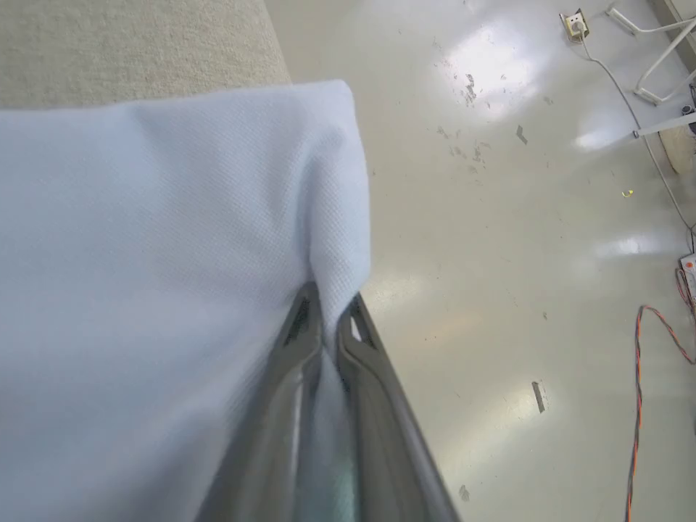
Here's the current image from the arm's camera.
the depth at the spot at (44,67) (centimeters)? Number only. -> 12.1
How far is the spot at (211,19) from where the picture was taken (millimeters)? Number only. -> 176
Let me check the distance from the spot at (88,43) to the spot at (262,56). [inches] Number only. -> 3.5
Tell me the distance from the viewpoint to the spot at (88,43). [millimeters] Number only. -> 133
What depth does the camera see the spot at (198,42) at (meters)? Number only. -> 0.167
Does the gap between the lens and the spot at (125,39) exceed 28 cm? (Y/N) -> N.
